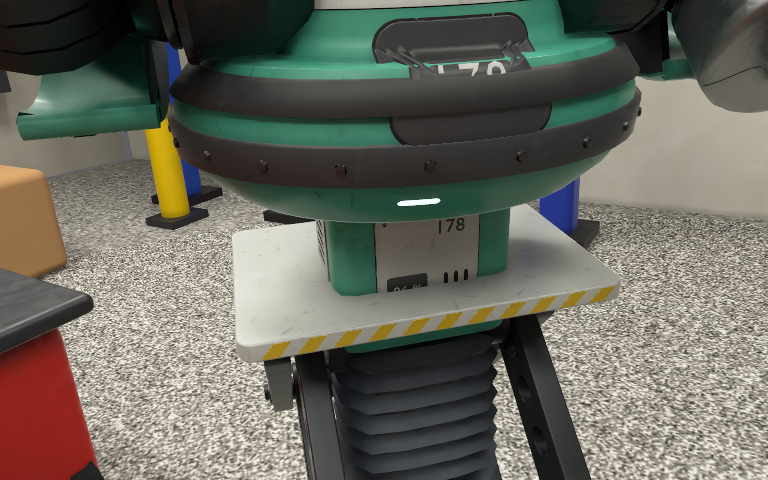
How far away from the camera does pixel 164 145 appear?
3660mm

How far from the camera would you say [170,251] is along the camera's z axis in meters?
3.361

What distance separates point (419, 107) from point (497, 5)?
0.256 feet

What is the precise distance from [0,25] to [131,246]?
11.305ft

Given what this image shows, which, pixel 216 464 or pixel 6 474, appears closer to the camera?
pixel 6 474

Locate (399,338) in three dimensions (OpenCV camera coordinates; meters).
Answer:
(0.012, 0.077, 0.458)

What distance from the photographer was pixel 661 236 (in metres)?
3.130

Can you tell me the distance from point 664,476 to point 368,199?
61.10 inches

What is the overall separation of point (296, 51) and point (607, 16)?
0.194 metres

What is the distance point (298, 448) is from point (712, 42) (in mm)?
1618

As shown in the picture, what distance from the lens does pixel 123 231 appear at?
12.348ft

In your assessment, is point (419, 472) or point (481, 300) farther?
point (419, 472)

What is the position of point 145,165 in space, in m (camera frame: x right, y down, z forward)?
(-2.297, -0.718, 5.676)

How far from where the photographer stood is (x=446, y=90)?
11.78 inches

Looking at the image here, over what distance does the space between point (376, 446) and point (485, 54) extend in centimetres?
33.3

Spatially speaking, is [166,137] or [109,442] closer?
[109,442]

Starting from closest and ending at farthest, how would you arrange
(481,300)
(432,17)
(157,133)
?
(432,17), (481,300), (157,133)

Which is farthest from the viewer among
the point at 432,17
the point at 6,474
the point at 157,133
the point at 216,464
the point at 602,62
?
the point at 157,133

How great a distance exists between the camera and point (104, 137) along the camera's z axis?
5.861m

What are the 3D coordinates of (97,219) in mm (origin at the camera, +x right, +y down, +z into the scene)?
(-1970, -141, 4052)

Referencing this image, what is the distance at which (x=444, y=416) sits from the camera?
0.498 meters

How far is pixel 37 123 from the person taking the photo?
1.069 ft

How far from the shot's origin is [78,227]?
390.2 centimetres
